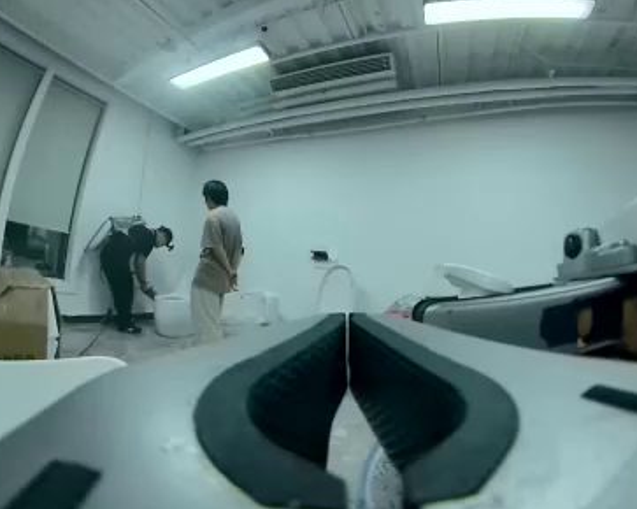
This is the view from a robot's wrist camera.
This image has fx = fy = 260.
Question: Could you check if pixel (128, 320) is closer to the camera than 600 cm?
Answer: Yes.

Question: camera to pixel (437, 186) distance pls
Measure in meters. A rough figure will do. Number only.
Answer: 2.45

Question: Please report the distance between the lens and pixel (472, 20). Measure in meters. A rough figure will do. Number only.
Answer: 1.11

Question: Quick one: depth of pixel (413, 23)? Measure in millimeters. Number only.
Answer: 1507

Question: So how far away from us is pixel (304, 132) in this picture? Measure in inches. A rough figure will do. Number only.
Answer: 116

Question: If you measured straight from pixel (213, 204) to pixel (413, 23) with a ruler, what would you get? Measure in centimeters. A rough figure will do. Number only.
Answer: 223

